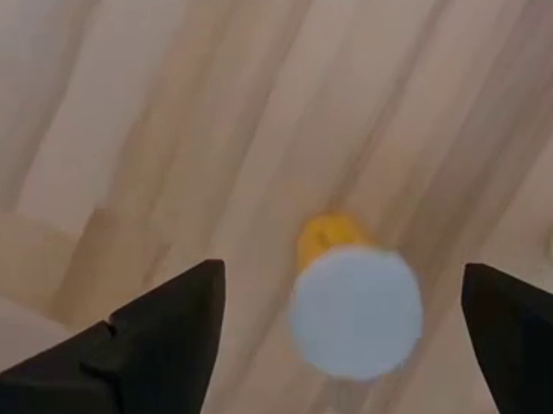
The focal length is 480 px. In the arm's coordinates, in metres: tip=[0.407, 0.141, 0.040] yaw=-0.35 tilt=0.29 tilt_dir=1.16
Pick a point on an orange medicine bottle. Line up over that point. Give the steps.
Orange medicine bottle: pixel (354, 310)
Spot straight below the gripper: (353, 289)
Error right in the image ≈ -0.001 m
Error up in the image ≈ 0.001 m
Image right, in the arm's axes = (cos(yaw), sin(yaw)) = (cos(-0.35), sin(-0.35)) = (0.939, -0.343)
Image up, in the arm's axes = (-sin(yaw), cos(yaw)) = (0.343, 0.939)
Move = error right × image right + error up × image up = -0.001 × (0.939, -0.343) + 0.001 × (0.343, 0.939) = (-0.001, 0.001) m
Goal = tip + move = (0.407, 0.141) + (-0.001, 0.001) = (0.406, 0.142) m
Distance to move = √((-0.001)² + 0.001²) = 0.001 m
Lined up to begin with (within 0.02 m)? 0.001 < 0.02, so yes
